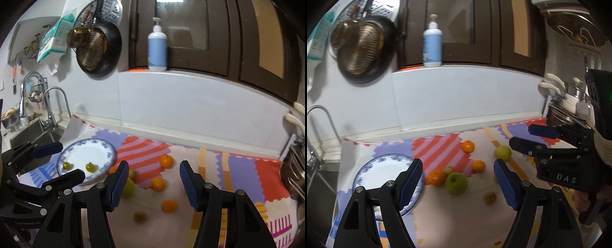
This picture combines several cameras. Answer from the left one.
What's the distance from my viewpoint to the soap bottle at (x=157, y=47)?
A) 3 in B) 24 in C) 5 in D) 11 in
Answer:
D) 11 in
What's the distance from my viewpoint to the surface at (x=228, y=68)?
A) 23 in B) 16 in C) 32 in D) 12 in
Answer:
D) 12 in
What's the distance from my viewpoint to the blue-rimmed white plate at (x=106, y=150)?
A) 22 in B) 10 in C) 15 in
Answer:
C) 15 in
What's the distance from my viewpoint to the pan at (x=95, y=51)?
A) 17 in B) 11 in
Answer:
B) 11 in
